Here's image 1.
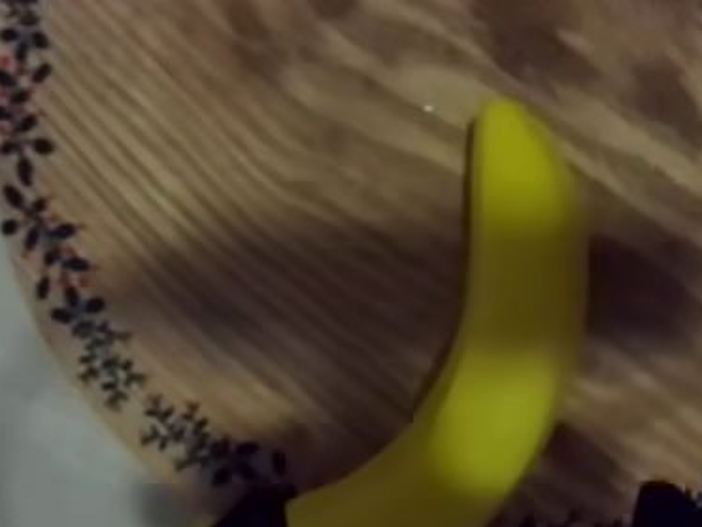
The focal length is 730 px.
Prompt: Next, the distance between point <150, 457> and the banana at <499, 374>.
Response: 12.4 centimeters.

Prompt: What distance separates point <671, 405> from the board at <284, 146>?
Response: 13.9 centimeters.

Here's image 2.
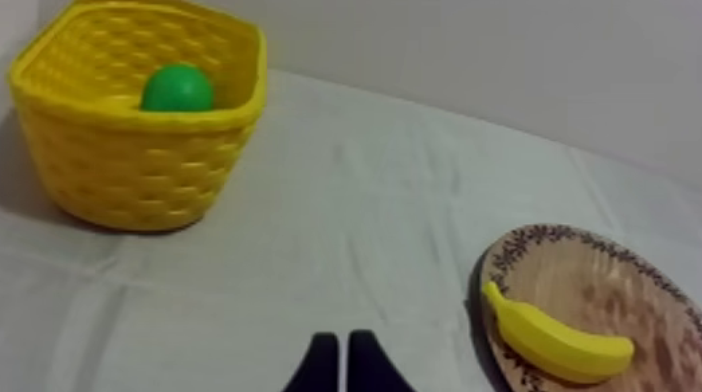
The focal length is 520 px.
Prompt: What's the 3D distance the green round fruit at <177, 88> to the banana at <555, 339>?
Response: 36.4 centimeters.

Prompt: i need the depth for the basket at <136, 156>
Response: 30.7 centimeters.

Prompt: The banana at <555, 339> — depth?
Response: 32.9 centimeters.

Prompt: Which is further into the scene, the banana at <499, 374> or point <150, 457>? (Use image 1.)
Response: Point <150, 457>.

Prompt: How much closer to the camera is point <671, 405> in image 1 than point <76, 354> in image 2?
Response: 6.9 centimeters.

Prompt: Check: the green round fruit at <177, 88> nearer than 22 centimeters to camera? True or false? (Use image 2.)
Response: False.

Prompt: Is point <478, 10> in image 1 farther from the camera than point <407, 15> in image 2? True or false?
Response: False.

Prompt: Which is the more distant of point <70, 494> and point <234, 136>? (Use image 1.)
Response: Point <70, 494>.

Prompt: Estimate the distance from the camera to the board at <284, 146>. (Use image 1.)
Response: 21.6 centimeters.

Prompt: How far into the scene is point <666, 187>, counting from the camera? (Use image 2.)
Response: 69.7 centimeters.

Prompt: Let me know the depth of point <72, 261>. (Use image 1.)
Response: 23.4 centimeters.

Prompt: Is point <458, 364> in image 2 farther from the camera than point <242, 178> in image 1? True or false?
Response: True.

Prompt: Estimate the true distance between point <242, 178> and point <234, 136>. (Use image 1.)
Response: 1.3 centimeters.

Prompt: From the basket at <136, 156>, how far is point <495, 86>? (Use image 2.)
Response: 49.9 centimeters.

